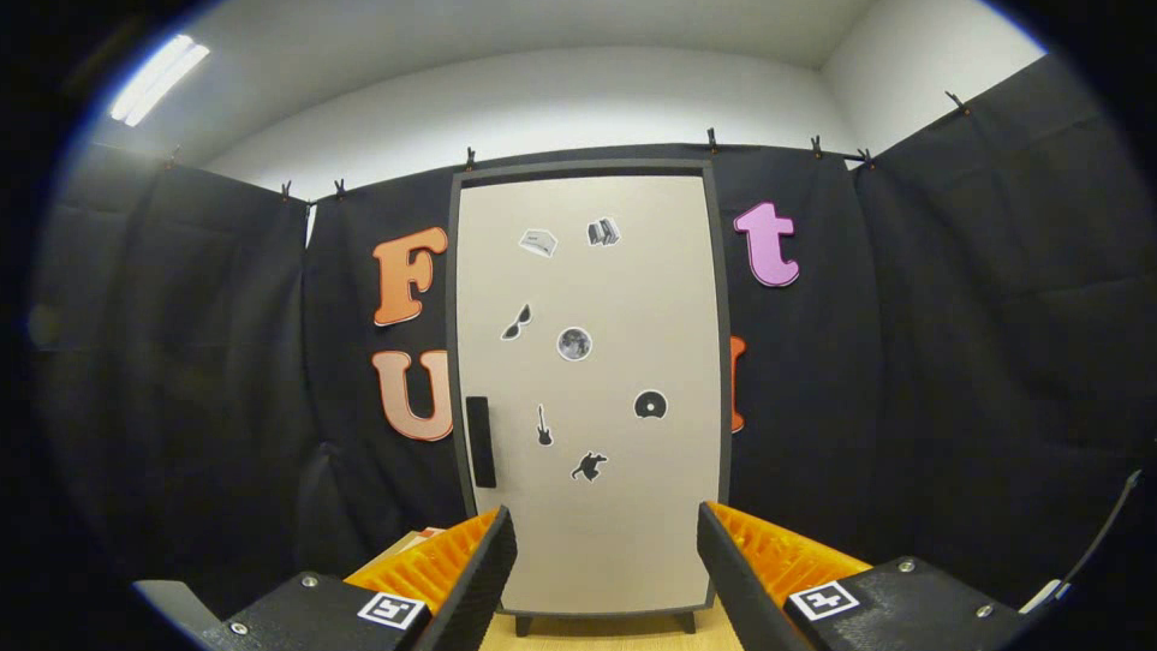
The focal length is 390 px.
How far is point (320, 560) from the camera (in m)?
0.810
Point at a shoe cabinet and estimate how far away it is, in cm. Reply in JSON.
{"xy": [588, 393], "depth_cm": 47.4}
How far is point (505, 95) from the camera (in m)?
1.134
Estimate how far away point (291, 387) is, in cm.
90.4
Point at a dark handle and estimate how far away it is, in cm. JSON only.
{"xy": [482, 441], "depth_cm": 46.9}
